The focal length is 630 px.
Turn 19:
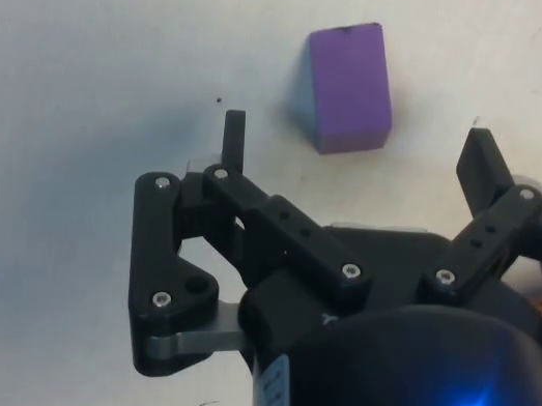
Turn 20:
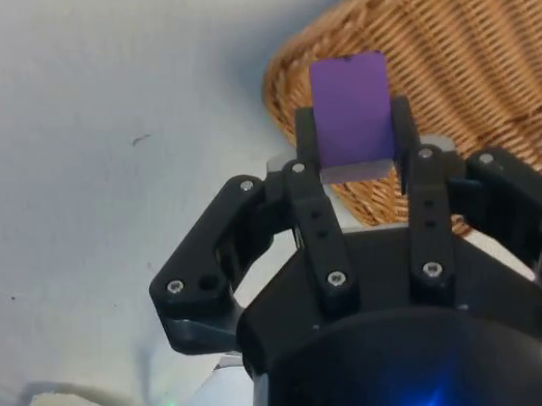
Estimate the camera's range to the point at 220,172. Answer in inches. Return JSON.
{"value_in": 18.4}
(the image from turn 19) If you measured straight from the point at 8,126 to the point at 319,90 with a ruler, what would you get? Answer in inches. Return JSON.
{"value_in": 5.5}
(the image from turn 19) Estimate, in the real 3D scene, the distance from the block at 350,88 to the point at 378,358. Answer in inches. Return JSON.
{"value_in": 6.3}
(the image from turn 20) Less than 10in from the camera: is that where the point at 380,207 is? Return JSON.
{"value": false}
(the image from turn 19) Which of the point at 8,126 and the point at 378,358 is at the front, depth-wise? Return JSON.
{"value": "point at 378,358"}
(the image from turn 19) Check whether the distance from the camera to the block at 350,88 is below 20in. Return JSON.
{"value": true}
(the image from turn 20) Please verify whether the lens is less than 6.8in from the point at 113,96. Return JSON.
{"value": false}
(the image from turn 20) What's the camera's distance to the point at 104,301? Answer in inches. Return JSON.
{"value_in": 22.0}
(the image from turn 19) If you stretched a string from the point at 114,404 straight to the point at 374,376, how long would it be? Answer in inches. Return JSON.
{"value_in": 13.5}
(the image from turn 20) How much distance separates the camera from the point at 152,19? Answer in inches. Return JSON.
{"value_in": 15.5}
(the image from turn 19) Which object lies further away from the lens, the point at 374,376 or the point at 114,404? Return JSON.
{"value": "point at 114,404"}
